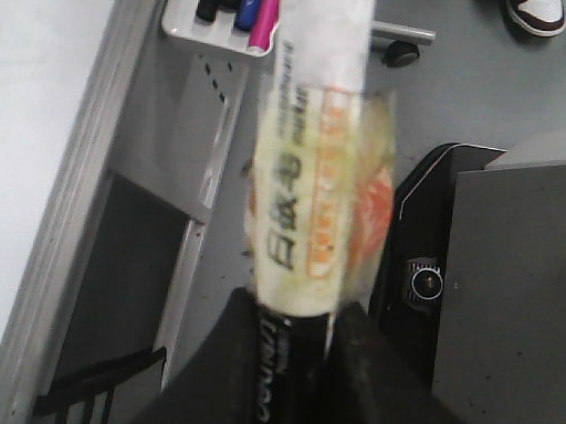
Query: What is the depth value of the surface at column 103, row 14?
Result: Around 9.7 inches
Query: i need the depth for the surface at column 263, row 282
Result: Around 4.0 inches
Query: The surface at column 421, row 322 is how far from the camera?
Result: Around 34.8 inches
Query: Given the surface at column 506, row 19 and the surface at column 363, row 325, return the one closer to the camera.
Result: The surface at column 363, row 325
